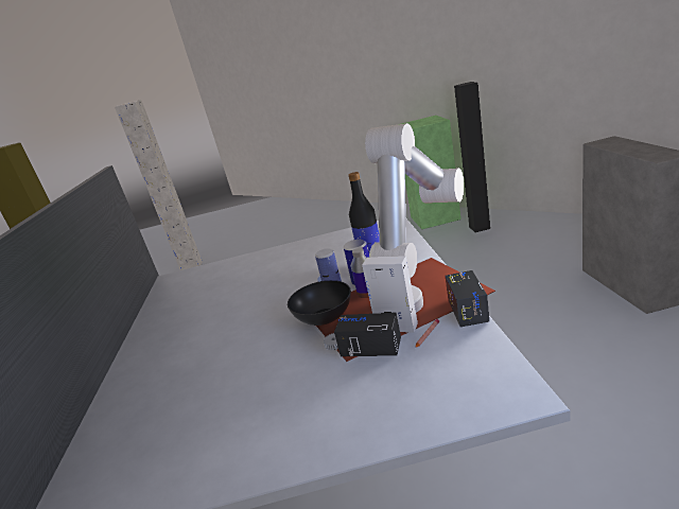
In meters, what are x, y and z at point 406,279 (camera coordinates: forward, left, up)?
(1.021, -0.149, -0.055)

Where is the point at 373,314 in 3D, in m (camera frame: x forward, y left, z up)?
(1.041, -0.078, -0.135)

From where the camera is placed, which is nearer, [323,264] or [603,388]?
[323,264]

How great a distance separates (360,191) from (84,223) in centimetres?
76.8

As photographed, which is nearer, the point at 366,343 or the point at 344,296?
the point at 366,343

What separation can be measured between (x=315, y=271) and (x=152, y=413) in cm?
64.0

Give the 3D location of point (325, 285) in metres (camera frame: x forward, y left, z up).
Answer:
(1.260, 0.039, -0.085)

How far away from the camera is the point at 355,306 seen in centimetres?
122.1

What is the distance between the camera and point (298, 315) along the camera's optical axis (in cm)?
113.2

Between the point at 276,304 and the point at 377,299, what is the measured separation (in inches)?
15.16

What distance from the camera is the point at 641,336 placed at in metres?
2.129

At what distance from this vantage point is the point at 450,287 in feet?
3.522

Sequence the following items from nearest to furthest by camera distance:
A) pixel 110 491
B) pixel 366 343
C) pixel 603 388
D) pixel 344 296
pixel 110 491 < pixel 366 343 < pixel 344 296 < pixel 603 388

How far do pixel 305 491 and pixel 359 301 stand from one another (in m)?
0.555

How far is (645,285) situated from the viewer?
7.252 ft

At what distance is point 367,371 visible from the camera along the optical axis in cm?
97.9

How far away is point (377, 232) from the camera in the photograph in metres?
1.338

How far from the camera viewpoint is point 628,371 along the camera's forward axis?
1.957m

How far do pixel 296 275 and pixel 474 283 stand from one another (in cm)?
61.5

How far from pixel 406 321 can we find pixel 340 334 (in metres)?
0.160

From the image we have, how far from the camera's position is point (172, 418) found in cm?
97.8

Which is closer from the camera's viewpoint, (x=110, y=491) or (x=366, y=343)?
(x=110, y=491)

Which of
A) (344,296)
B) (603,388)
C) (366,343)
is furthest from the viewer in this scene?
(603,388)
